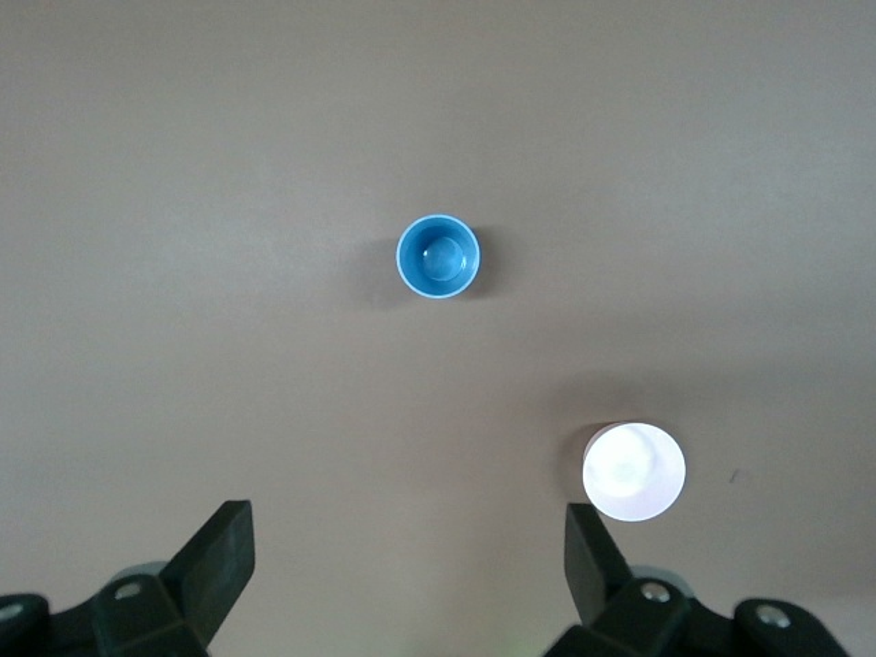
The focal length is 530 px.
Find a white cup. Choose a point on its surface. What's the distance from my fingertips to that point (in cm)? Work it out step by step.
Where the fingertips would meet: pixel (408, 535), depth ≈ 16.4 cm
White cup: pixel (634, 472), depth ≈ 65.4 cm
Ahead = object depth − fingertip depth = 65.4 − 16.4 = 49.0 cm
Right of the fingertips ≈ 24.8 cm
Down from the fingertips ≈ 10.9 cm
Total distance = √(ahead² + right² + down²) = √(49.0² + 24.8² + 10.9²) = 56.0 cm
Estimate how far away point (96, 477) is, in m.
0.676
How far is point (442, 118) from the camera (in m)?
0.613
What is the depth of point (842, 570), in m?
0.666
